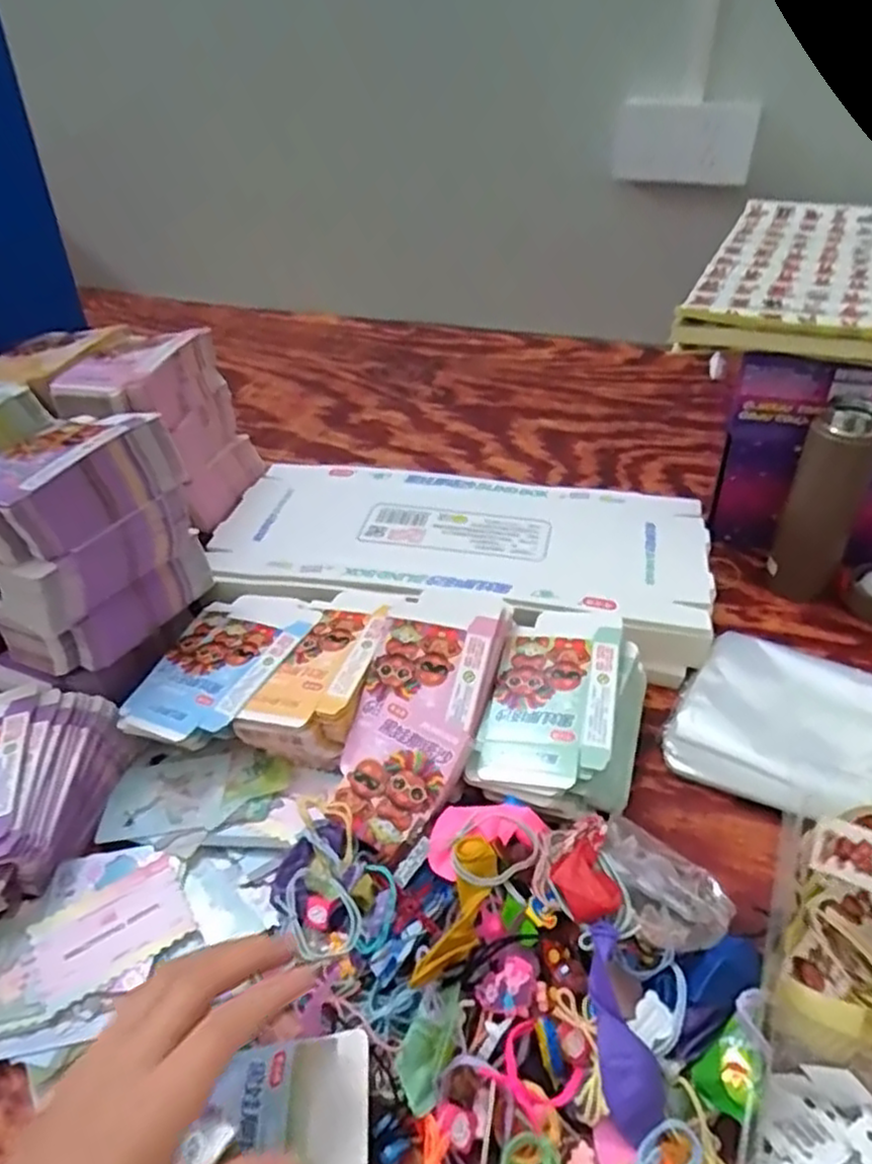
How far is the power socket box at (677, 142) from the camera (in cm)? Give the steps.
Edges: (613, 139), (755, 145)
Actual size ≈ 19.3 cm
Apparent size = √((755 − 613)² + (145 − 139)²) = 142 px
Focal length ≈ 710 px
Depth = focal length × actual size ÷ apparent size = 710 × 19.3 ÷ 142 = 96.5 cm
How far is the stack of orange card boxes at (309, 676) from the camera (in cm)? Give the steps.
Edges: (355, 591), (295, 763)
Actual size ≈ 14.3 cm
Apparent size = √((355 − 295)² + (763 − 591)²) = 182 px
Depth = focal length × actual size ÷ apparent size = 710 × 14.3 ÷ 182 = 55.8 cm
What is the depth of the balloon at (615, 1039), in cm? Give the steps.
Edges: (591, 925), (645, 1138)
Actual size ≈ 11.1 cm
Apparent size = √((645 − 591)² + (1138 − 925)²) = 220 px
Depth = focal length × actual size ÷ apparent size = 710 × 11.1 ÷ 220 = 35.8 cm
